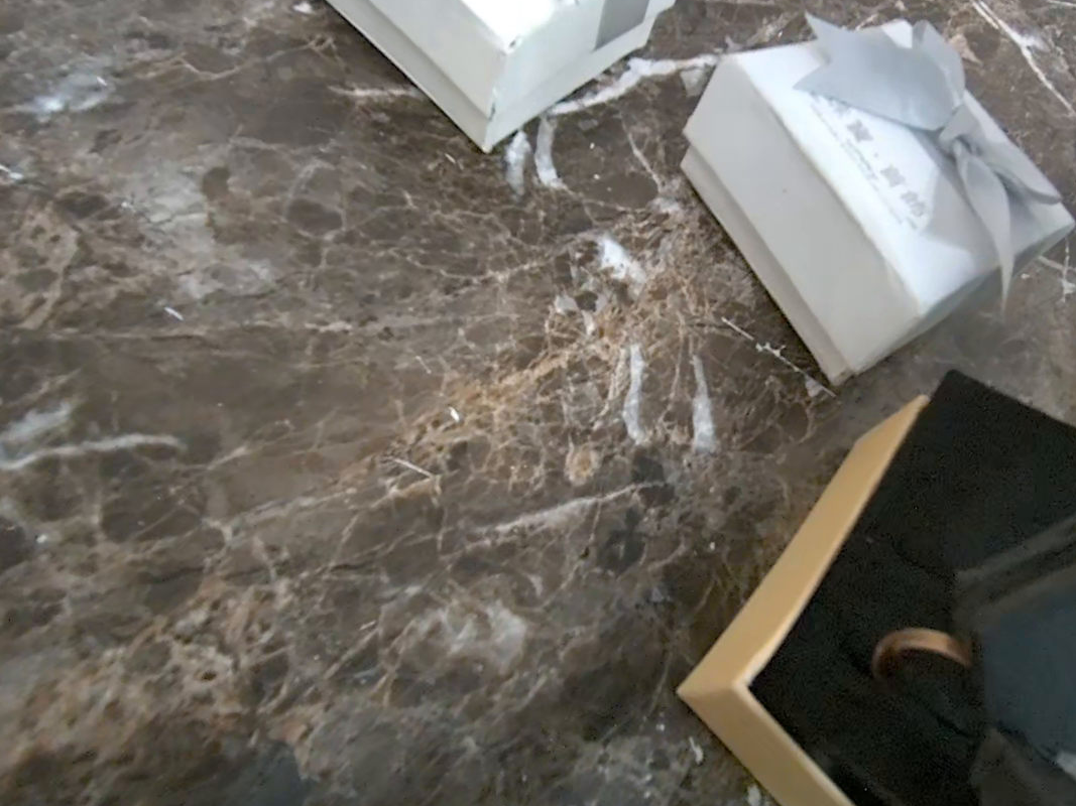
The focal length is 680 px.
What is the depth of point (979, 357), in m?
0.200
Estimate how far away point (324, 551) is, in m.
0.122
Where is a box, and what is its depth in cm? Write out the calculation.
Location: (843, 213)
Edges: (738, 54), (928, 327)
Apparent size = √((928 - 738)² + (327 - 54)²) = 333 px
True size ≈ 7.3 cm
Distance from the camera = focal length · true size / apparent size = 680 · 7.3 / 333 = 14.9 cm
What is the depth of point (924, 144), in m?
0.168
